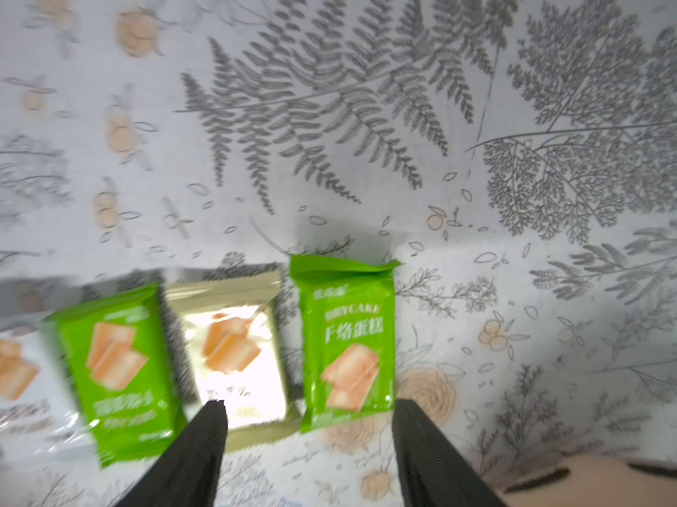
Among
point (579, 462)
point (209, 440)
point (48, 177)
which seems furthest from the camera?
point (579, 462)

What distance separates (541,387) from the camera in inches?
6.66

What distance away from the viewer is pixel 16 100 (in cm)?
11.6

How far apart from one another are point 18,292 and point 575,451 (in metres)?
0.32

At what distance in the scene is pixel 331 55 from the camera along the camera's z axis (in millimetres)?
130

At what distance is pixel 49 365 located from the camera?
0.405 ft

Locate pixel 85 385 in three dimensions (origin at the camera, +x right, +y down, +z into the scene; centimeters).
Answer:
(-12.3, 6.0, 12.6)

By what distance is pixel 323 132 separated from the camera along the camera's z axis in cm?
13.5

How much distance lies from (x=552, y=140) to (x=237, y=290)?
16.6 centimetres

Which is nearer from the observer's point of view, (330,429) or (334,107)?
(334,107)

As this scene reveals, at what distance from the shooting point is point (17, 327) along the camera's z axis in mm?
117

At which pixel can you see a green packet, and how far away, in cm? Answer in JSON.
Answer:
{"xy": [348, 343], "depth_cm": 13.5}

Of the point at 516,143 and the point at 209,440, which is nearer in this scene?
the point at 209,440

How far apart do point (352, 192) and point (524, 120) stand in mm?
87

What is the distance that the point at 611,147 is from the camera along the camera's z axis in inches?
5.97

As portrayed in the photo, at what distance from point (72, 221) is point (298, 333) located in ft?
0.41

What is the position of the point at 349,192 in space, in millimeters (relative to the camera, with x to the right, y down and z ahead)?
(5, -28, 141)

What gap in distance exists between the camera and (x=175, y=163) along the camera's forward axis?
129 mm
